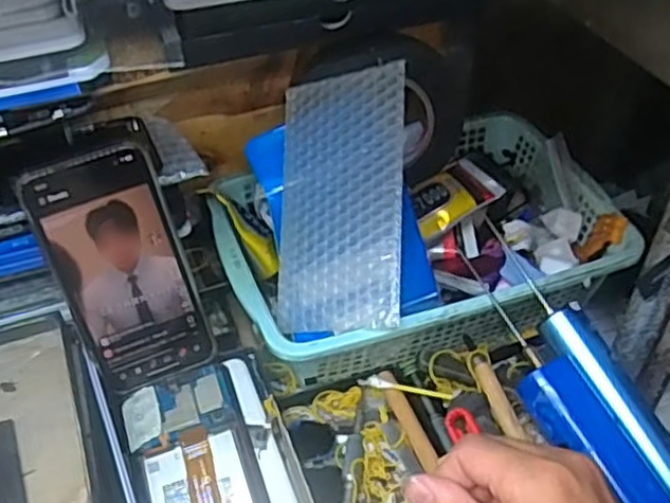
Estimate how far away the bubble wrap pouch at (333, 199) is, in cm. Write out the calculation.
Endpoints: (345, 74), (338, 335)
True size ≈ 16.8 cm
Size in the image = sqrt((345 - 338)^2 + (335 - 74)^2) = 261 px
Focal length ≈ 740 px
Distance = focal length * true size / size in the image = 740 * 16.8 / 261 = 47.6 cm
